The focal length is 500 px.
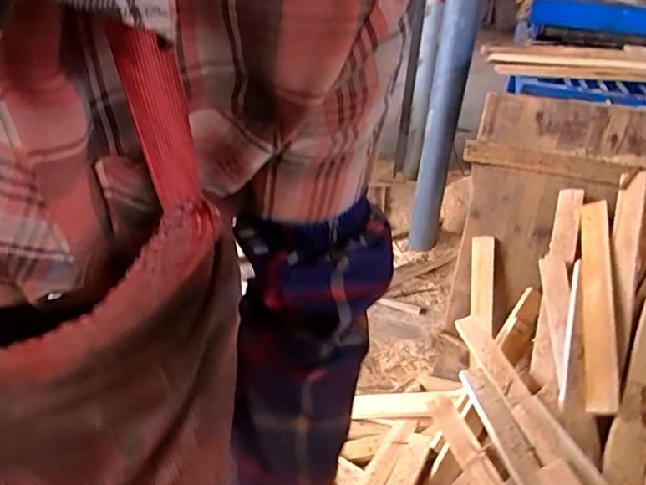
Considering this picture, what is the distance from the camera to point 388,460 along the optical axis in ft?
3.608

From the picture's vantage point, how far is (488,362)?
1080 millimetres

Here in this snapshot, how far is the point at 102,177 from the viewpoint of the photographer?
0.231 metres

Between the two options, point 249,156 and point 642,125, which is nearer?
point 249,156

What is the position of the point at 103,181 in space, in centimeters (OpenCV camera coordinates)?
(-10.0, -2.7, 23.3)

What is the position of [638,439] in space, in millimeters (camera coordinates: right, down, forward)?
(591, 369, 898)

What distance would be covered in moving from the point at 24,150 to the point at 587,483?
950 millimetres

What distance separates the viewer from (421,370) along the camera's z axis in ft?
4.943

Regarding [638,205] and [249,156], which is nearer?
[249,156]

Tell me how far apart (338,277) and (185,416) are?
0.298 metres

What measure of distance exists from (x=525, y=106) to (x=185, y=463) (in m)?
1.142

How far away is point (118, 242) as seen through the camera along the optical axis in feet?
0.876

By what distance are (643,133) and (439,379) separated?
81.5 centimetres

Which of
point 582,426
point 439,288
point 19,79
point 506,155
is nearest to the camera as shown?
point 19,79

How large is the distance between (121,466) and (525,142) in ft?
3.712

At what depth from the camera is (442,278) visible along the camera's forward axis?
6.508ft

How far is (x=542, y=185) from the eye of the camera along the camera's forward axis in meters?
1.266

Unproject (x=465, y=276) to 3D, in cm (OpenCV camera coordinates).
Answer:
(39.3, 9.5, 135.5)

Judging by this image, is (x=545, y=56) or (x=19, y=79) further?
(x=545, y=56)

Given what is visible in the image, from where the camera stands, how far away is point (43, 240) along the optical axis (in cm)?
21.3

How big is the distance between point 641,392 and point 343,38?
3.272ft

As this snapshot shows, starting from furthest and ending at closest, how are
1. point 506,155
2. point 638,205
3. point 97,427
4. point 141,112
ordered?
1. point 506,155
2. point 638,205
3. point 97,427
4. point 141,112

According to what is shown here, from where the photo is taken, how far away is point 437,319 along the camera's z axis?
1803 mm
